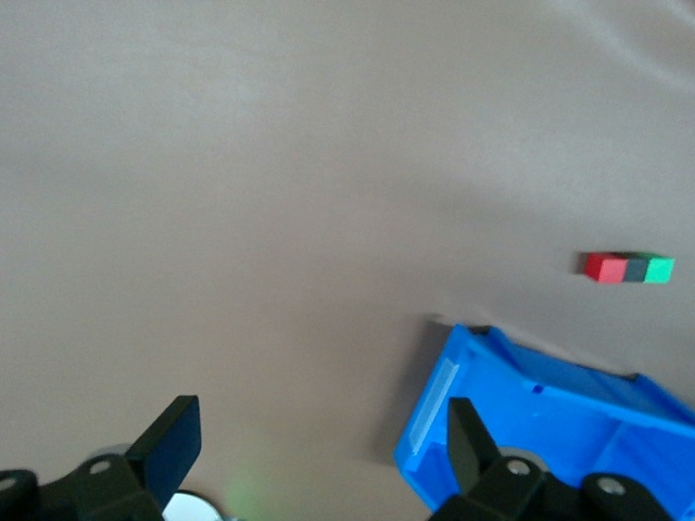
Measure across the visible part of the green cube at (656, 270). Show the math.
Actual size ≈ 3.9 cm
Edge pixels: (656, 254), (656, 282)
Size in pixels = 282 - 254 = 28 px
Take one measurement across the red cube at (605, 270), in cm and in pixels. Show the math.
Actual size ≈ 4.0 cm
Edge pixels: (605, 253), (605, 282)
Size in pixels = 282 - 253 = 29 px
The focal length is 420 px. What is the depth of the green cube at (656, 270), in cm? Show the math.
Depth = focal length × actual size / size in pixels = 420 × 3.9 / 28 = 58.5 cm
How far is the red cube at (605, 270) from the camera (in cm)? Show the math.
Depth = focal length × actual size / size in pixels = 420 × 4.0 / 29 = 57.9 cm
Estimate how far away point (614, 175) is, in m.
0.557
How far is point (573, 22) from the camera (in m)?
0.503
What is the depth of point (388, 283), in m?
0.591
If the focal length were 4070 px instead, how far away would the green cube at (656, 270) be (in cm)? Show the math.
Depth = focal length × actual size / size in pixels = 4070 × 3.9 / 28 = 566.9 cm
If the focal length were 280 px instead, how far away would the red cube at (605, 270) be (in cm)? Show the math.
Depth = focal length × actual size / size in pixels = 280 × 4.0 / 29 = 38.6 cm
